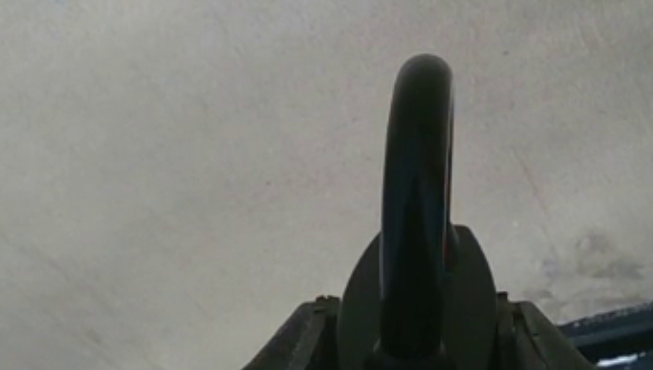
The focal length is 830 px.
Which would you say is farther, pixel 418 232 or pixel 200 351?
pixel 200 351

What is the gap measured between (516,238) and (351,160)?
7.3 centimetres

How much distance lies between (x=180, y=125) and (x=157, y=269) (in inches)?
3.93

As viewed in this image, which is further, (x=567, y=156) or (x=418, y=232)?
(x=567, y=156)

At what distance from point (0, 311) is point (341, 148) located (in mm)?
217

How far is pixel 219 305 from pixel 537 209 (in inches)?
6.19

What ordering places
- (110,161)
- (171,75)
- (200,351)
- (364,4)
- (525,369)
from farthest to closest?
(200,351) > (110,161) > (171,75) > (364,4) > (525,369)

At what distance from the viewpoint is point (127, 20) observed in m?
0.244

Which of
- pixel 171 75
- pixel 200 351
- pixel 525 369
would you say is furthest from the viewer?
pixel 200 351

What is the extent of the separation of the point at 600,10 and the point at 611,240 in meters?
0.114

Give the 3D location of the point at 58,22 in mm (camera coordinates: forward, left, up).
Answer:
(250, 76, 47)

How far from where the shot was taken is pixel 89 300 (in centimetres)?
39.1

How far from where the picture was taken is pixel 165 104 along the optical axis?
0.272 metres

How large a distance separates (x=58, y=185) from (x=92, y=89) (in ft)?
0.198

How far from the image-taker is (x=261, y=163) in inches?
11.46

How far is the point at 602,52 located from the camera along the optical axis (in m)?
0.227

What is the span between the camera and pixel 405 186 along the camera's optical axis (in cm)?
10.9

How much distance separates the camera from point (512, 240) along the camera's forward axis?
0.309 meters

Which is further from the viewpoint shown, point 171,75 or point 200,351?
point 200,351

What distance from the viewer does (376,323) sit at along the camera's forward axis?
0.122 m

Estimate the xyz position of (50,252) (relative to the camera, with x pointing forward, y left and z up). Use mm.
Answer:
(360, 112, -27)

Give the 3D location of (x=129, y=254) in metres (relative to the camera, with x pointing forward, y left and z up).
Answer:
(0.352, 0.079, -0.028)

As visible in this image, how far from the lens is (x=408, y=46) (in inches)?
9.31
